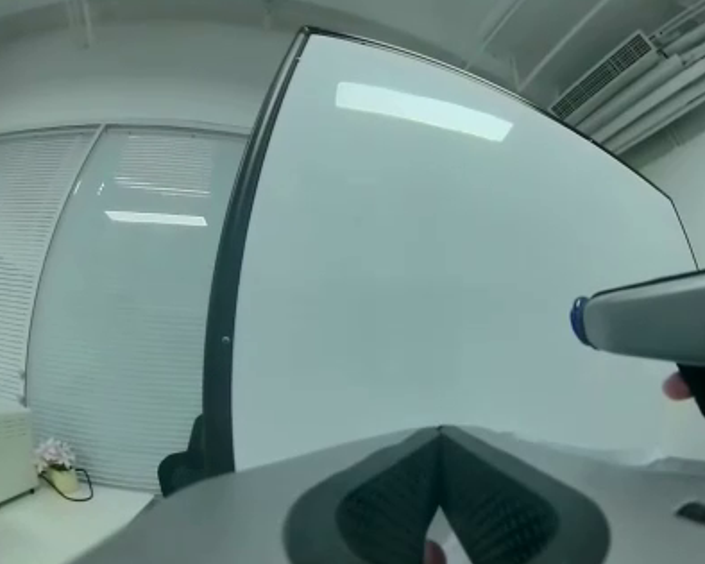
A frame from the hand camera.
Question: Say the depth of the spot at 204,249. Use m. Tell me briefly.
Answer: The depth is 1.116 m.

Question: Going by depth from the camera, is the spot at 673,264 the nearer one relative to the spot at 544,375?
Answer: No.

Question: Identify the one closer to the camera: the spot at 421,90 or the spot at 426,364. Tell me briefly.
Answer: That's the spot at 426,364.

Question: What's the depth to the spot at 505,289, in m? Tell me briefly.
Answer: Roughly 0.229 m.

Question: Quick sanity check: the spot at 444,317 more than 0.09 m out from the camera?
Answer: Yes.

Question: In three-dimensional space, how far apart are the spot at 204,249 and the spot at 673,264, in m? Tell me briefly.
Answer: ~1.525 m

